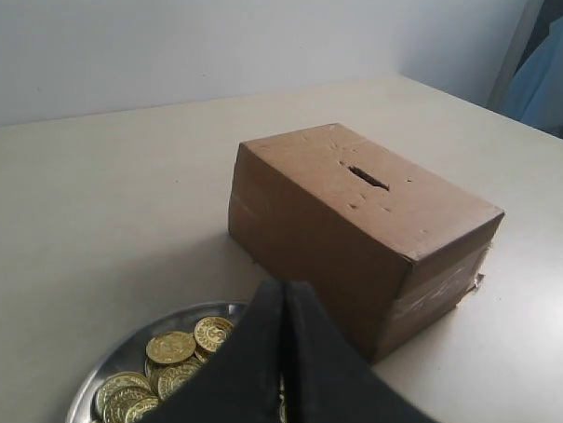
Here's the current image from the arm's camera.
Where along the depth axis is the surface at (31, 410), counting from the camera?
approx. 0.293 meters
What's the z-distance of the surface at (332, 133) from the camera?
approx. 0.460 meters
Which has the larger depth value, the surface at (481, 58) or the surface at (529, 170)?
the surface at (481, 58)
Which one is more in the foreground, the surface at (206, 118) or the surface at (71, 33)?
the surface at (71, 33)
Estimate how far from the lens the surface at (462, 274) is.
approx. 0.381 meters
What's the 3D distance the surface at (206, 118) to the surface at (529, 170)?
approx. 0.506 meters
